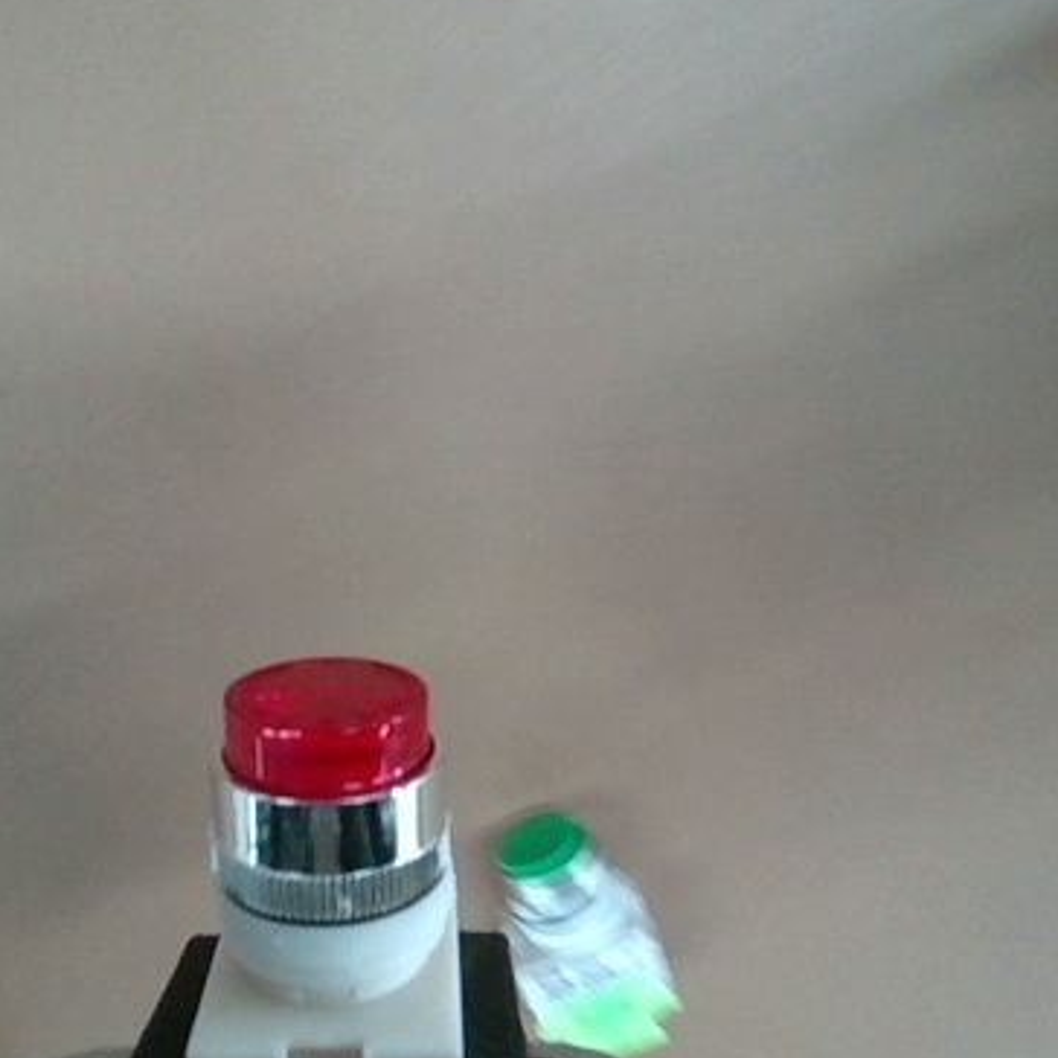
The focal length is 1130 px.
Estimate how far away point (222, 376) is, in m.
0.265
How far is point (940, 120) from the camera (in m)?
0.260
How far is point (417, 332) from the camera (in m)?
0.266
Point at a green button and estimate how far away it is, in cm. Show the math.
Position in the image: (542, 844)
Edges: (497, 859), (585, 830)
Size in the image = √((585 - 497)² + (859 - 830)²) = 93 px
True size ≈ 2.5 cm
Depth = focal length × true size / size in the image = 1130 × 2.5 / 93 = 30.4 cm
